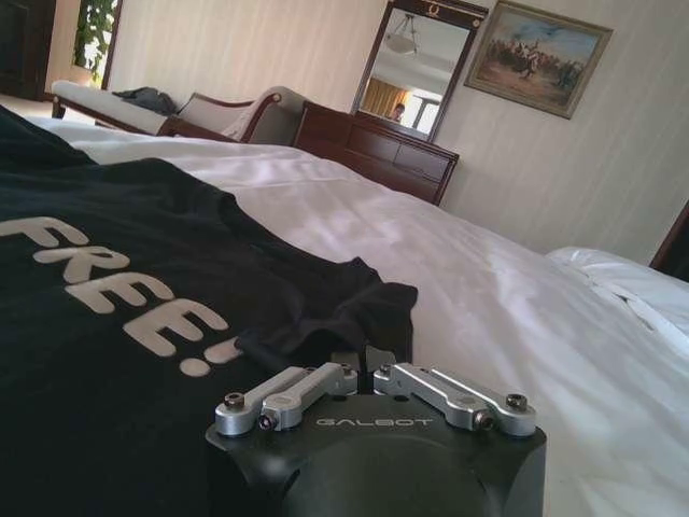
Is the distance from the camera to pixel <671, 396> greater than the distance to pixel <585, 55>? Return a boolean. false
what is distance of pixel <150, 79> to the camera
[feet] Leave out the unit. 12.5
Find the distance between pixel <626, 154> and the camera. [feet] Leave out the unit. 9.8
